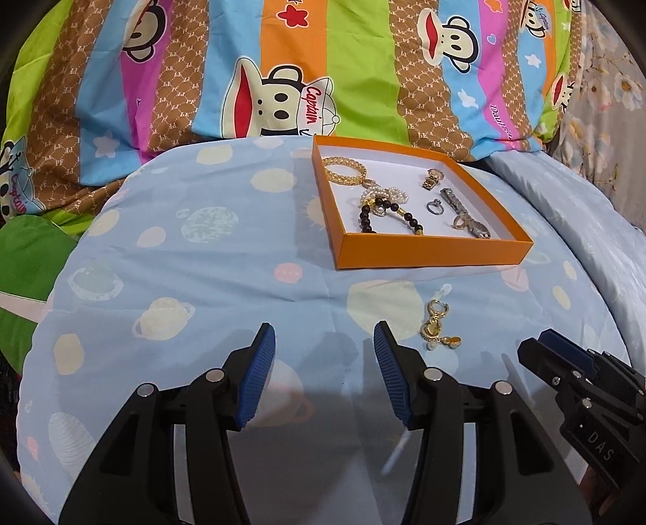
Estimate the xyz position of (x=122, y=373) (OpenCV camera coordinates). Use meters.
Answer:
(-0.120, 0.067, 0.101)

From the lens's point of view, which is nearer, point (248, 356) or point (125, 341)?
point (248, 356)

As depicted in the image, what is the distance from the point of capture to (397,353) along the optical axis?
0.09 metres

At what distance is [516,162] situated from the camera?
0.39 meters

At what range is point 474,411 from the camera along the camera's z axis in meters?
0.06

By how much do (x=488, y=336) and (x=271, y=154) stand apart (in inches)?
12.36

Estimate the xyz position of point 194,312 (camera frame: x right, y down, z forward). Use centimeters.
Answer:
(-8.1, 3.2, 14.0)

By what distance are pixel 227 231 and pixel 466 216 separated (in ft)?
0.82

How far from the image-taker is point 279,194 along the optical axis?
0.784ft

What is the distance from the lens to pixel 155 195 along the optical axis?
0.22 metres

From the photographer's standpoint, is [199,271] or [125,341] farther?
[199,271]

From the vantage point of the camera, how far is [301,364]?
0.13 metres

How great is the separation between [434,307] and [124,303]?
221 mm

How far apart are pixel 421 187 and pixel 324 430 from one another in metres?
0.29

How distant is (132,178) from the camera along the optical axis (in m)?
0.25

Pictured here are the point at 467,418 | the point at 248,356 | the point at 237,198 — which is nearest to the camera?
the point at 467,418

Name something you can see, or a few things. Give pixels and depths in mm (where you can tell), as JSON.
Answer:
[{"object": "bright striped monkey-print quilt", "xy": [283, 73], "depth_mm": 354}, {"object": "orange box", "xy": [428, 253], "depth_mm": 175}, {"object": "green cloth", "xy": [28, 259]}, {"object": "small pearl", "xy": [432, 345], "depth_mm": 141}, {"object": "gold bangle", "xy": [344, 171]}, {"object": "gold watch", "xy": [432, 178], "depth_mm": 296}]

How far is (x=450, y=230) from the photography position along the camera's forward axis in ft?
0.76
